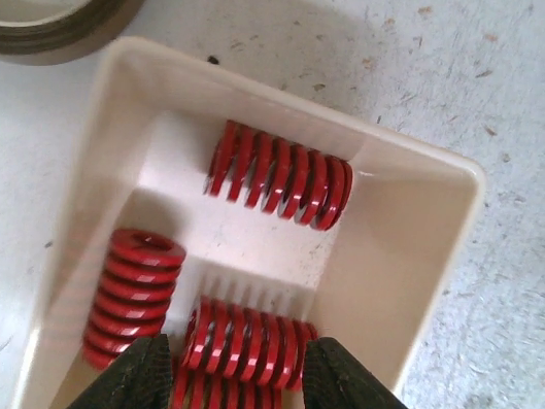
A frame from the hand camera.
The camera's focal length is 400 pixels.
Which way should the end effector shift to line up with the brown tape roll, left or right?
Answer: Left.
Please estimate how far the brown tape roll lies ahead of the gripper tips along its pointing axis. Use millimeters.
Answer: Roughly 83 mm.
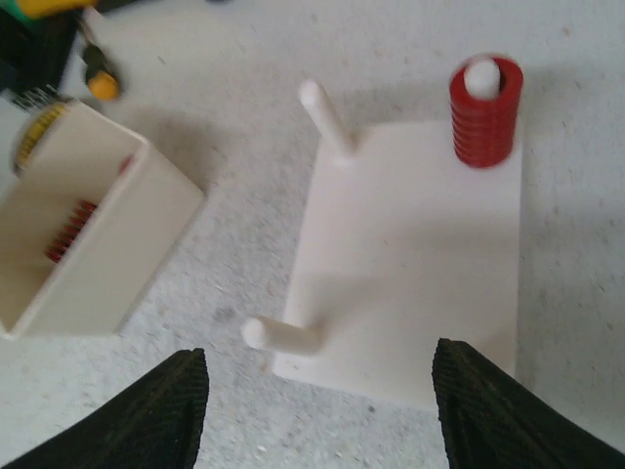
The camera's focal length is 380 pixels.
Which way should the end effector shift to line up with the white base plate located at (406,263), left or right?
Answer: Right.
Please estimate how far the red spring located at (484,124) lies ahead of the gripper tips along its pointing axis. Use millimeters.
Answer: Roughly 106 mm.
